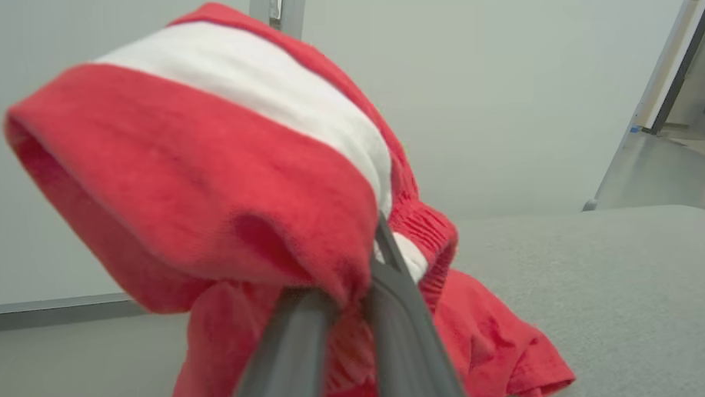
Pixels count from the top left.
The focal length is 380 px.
Point (687, 355) has a depth from the camera of 40 cm.
From where the picture was taken, point (578, 90) is about 93 cm away.
In camera coordinates, point (593, 323) has a depth of 42 cm.
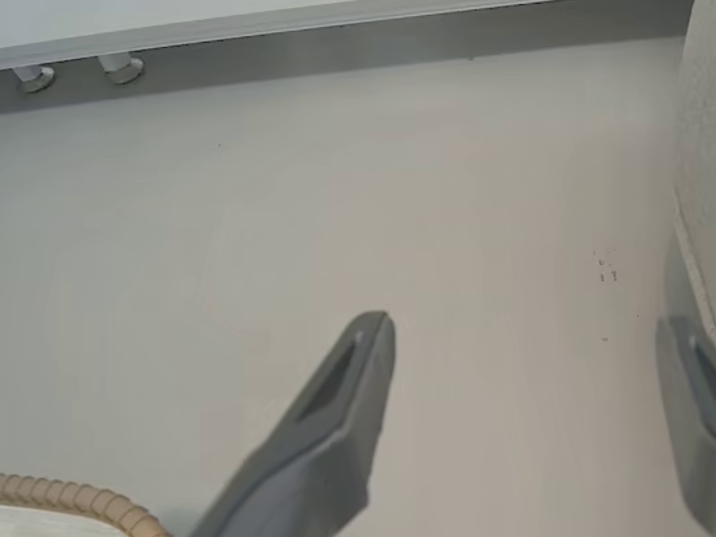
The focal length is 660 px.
Point (359, 31) has a depth from the camera of 67 cm.
From where the picture was taken, point (139, 513) is about 26 cm away.
In camera coordinates, point (341, 47) has a depth of 66 cm.
